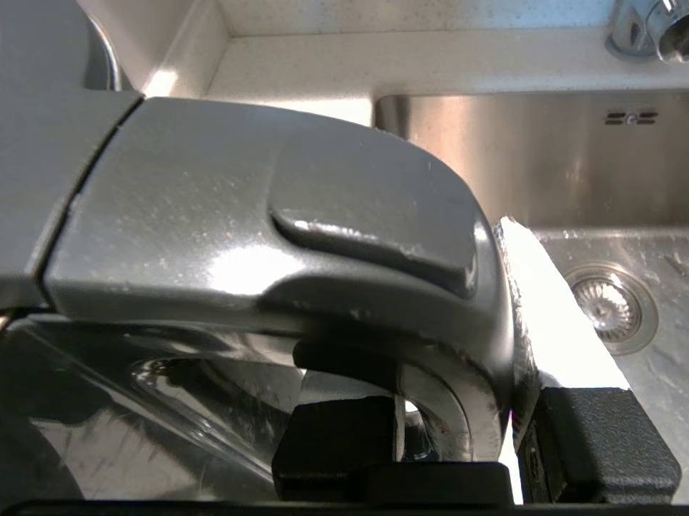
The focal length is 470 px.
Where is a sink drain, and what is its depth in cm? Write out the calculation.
Position in the image: (614, 299)
Edges: (591, 263), (643, 346)
Apparent size = sqrt((643 - 591)^2 + (346 - 263)^2) = 98 px
True size: about 11.1 cm
Depth = focal length * true size / apparent size = 470 * 11.1 / 98 = 53.2 cm
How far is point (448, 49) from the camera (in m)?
0.452
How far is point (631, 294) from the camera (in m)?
0.545
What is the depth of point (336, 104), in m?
0.413
